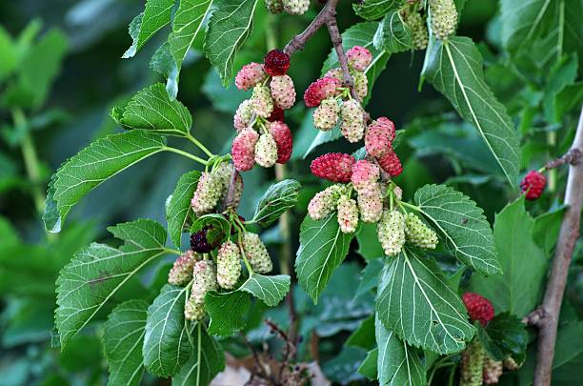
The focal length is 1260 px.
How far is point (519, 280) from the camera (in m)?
0.787
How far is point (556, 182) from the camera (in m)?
0.908
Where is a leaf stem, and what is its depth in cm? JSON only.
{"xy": [186, 154], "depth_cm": 70.1}
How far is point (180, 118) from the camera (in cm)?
69.9
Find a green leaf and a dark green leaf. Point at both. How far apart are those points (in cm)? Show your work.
Green leaf: pixel (472, 97), depth ≈ 70.7 cm
Dark green leaf: pixel (320, 253), depth ≈ 66.6 cm
Offset in the image plane ≈ 12.1 cm
Depth offset = 70.7 − 66.6 = 4.1 cm
Total distance = √(offset in the image plane² + depth offset²) = √(12.1² + 4.1²) = 12.8 cm
